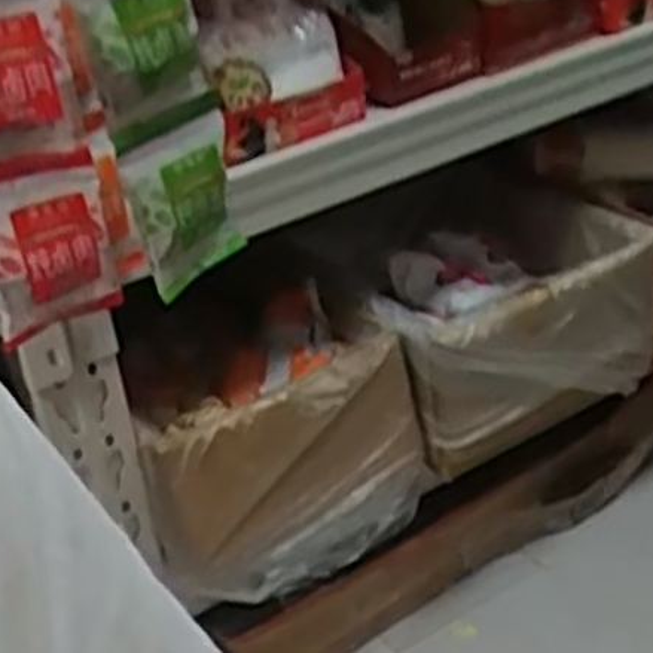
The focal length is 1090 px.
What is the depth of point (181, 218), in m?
0.78
